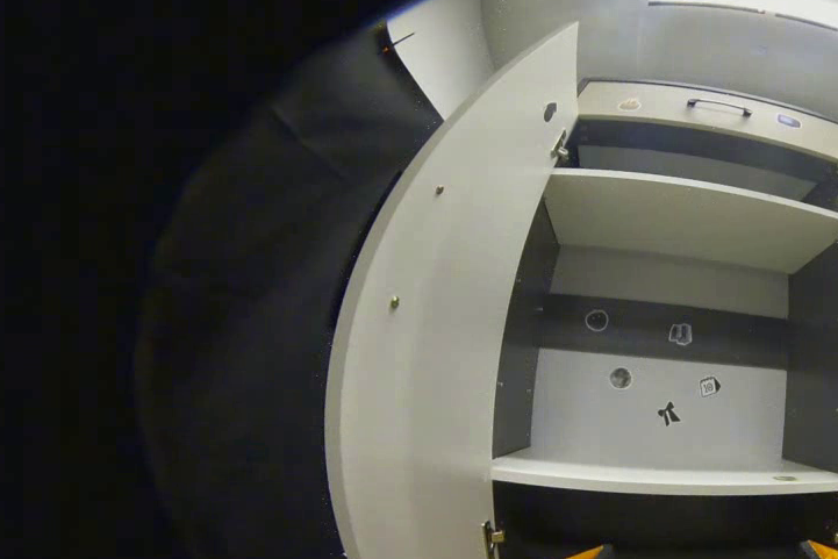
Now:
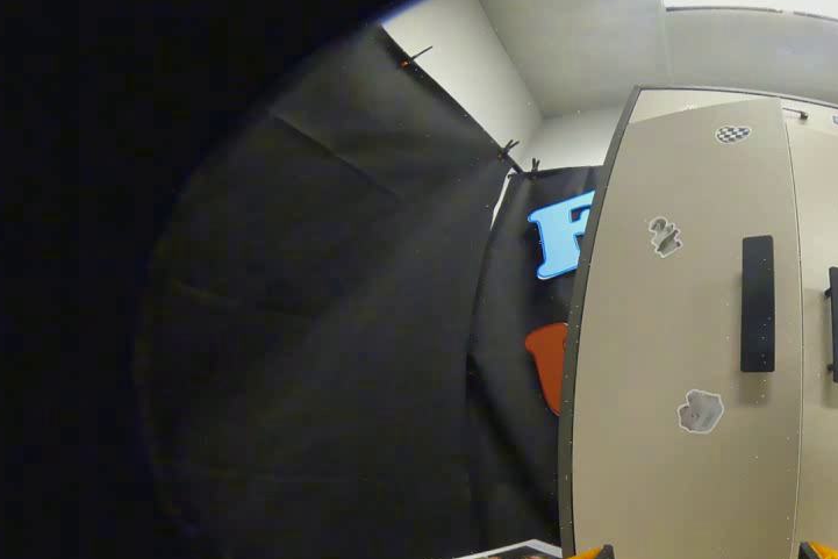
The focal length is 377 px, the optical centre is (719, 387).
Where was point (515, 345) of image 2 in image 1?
hidden
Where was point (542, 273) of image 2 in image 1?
hidden
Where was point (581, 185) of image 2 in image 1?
hidden
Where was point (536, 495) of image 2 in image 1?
hidden
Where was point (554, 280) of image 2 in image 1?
hidden
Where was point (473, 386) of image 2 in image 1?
hidden
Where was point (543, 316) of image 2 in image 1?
hidden
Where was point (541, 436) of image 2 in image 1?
hidden
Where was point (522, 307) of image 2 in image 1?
hidden
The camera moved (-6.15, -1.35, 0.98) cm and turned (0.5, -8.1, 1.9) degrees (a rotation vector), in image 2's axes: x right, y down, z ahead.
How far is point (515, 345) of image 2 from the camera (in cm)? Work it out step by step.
Same point in image 1: hidden, so can't triangulate
Estimated depth ≈ 80.7 cm
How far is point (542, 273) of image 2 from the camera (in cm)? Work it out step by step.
Same point in image 1: hidden, so can't triangulate
Estimated depth ≈ 82.6 cm
